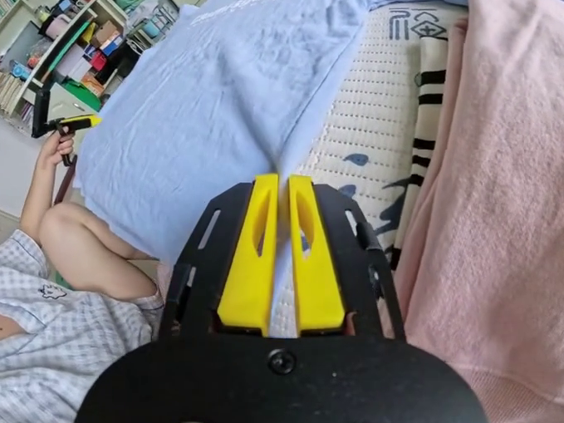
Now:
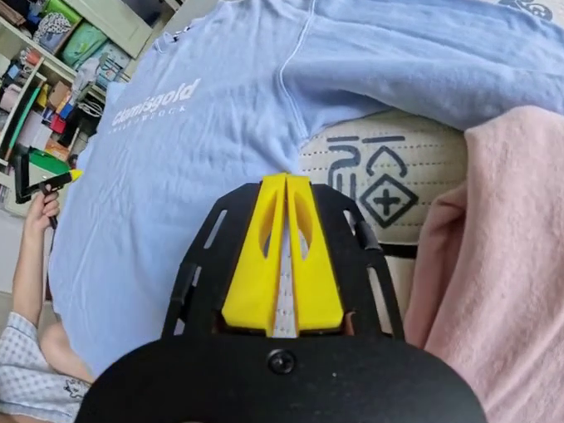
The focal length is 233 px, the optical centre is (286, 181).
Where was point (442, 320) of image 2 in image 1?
[466, 31]
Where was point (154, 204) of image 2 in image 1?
[248, 41]
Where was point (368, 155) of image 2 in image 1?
[414, 12]
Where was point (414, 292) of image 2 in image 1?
[449, 42]
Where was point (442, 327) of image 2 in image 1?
[467, 32]
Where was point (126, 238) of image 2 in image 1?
[210, 67]
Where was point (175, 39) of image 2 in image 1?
out of view
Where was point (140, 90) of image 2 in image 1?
[224, 1]
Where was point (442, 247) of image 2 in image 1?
[460, 28]
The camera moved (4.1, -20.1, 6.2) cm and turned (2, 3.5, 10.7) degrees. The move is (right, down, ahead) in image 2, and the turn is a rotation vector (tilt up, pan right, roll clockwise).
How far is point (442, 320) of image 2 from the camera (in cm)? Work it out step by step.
Same point in image 1: (466, 31)
Lens distortion: too large to triangulate
Estimated depth ~ 8.1 cm
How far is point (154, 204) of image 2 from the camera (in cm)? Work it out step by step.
Same point in image 1: (248, 41)
Lens distortion: too large to triangulate
Estimated depth ~ 24.1 cm
